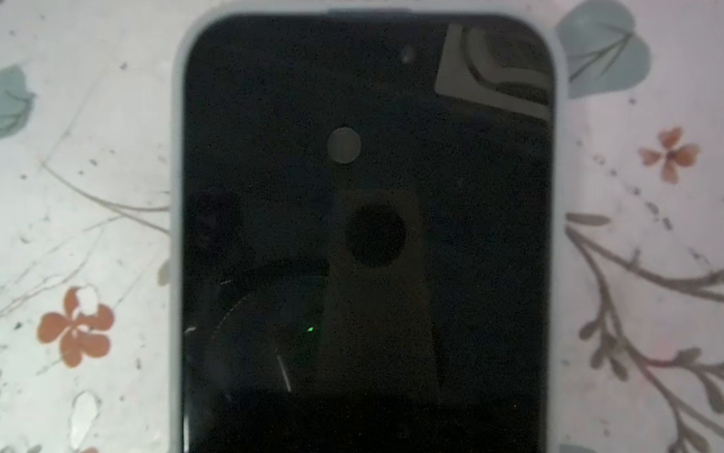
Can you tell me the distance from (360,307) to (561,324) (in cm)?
4.3

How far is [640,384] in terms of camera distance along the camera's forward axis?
96mm

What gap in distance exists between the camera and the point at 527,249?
0.092m

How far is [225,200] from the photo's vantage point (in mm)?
94

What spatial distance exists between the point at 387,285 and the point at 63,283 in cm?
7.3

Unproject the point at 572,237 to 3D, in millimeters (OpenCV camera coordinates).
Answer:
(44, 2, 98)

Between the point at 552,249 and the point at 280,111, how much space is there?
6.0 centimetres

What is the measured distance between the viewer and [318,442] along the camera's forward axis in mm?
92

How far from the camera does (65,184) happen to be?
0.104 metres

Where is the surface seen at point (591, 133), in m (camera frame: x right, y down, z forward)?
(0.048, -0.018, 0.099)

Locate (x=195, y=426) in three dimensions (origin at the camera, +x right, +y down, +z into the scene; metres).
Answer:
(-0.034, 0.039, 0.093)

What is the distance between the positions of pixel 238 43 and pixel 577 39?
71 millimetres

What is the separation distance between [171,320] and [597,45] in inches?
4.19

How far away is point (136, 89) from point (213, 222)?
0.036 metres

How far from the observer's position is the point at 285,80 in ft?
0.310

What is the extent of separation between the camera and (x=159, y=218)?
0.103m

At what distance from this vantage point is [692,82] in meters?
0.098

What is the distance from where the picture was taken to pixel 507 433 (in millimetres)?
91
